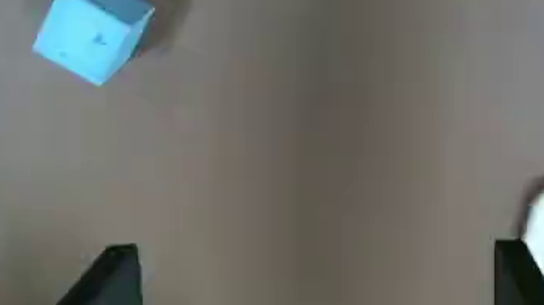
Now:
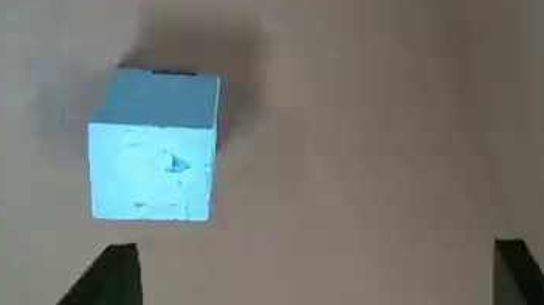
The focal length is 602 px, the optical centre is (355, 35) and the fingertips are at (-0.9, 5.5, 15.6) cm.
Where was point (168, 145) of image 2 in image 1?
[100, 24]
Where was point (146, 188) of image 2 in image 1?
[73, 46]
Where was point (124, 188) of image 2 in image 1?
[60, 39]
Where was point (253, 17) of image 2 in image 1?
out of view
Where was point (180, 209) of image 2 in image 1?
[87, 70]
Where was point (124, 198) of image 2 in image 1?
[57, 46]
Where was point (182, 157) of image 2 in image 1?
[105, 36]
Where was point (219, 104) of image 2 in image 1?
[146, 24]
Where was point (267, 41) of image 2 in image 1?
out of view
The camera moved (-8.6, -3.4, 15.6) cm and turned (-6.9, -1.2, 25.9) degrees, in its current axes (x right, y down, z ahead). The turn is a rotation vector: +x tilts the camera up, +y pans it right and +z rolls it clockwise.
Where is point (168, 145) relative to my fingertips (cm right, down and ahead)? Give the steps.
In image 1: (100, 24)
Lens distortion: small
Without the rotation = (100, 24) rotated by (6.9, 1.2, -25.9) degrees = (119, 63)
Disparity in y = 63 - 145 = -82 px
Pixels from centre = 63 - 35 = 28 px
Depth = (focal length * move down - pixels from centre * move ahead) / disparity = (602 * (-3.4) - 28 * 15.6) / (-82) = (-2046.8 - 436.8) / (-82) = -2483.6 / (-82) = 30.3 cm
Right of the camera = (x - centre x) * depth / focal length = (168 - 355) * 30.3 / 602 = -9.4 cm
Down from the camera = (y - centre y) * depth / focal length = (145 - 35) * 30.3 / 602 = 5.5 cm
From the fingertips = (right, down, depth) - fingertips = (-9.4, 5.5, 30.3) - (-0.9, 5.5, 15.6) = (-8.5, 0.0, 14.7) cm
Would closing now pinch that exact spot? no
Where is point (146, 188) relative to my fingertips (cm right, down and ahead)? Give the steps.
In image 1: (73, 46)
Lens distortion: small
Without the rotation = (73, 46) rotated by (6.9, 1.2, -25.9) degrees = (106, 94)
Disparity in y = 94 - 188 = -94 px
Pixels from centre = 94 - 35 = 59 px
Depth = (focal length * move down - pixels from centre * move ahead) / disparity = (602 * (-3.4) - 59 * 15.6) / (-94) = (-2046.8 - 920.4) / (-94) = -2967.2 / (-94) = 31.6 cm
Right of the camera = (x - centre x) * depth / focal length = (146 - 355) * 31.6 / 602 = -11.0 cm
Down from the camera = (y - centre y) * depth / focal length = (188 - 35) * 31.6 / 602 = 8.0 cm
From the fingertips = (right, down, depth) - fingertips = (-11.0, 8.0, 31.6) - (-0.9, 5.5, 15.6) = (-10.1, 2.5, 16.0) cm
Would closing now pinch that exact spot? no
